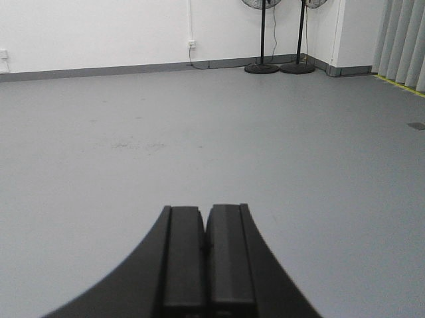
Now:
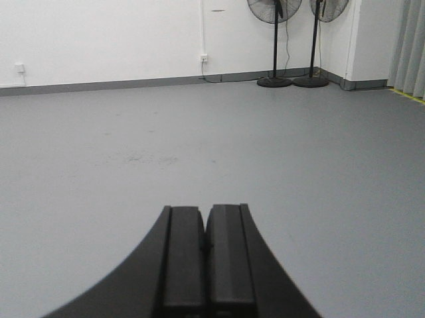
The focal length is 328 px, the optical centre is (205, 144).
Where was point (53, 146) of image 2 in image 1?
[39, 133]
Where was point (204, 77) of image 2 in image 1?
[191, 63]
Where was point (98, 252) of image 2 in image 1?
[87, 236]
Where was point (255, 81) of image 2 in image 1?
[243, 68]
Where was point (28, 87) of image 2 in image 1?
[12, 73]
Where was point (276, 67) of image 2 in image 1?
[263, 54]
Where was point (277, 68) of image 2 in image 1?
[265, 54]
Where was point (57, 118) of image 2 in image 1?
[42, 105]
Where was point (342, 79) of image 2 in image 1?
[328, 65]
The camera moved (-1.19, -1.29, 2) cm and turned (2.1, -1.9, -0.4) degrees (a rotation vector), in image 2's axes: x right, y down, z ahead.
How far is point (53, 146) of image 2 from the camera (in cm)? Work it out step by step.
Match in image 1: (39, 133)
Lens distortion: small
Without the rotation = (39, 133) rotated by (-2.1, 1.9, 0.4) degrees = (53, 144)
Disparity in y = 144 - 146 = -2 px, too small to triangulate
Depth by eye: about 245.0 cm
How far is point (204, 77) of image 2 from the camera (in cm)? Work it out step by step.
Match in image 1: (191, 63)
Lens distortion: small
Without the rotation = (191, 63) rotated by (-2.1, 1.9, 0.4) degrees = (202, 76)
Disparity in x = 202 - 204 = -2 px, too small to triangulate
Depth by eye: about 392.9 cm
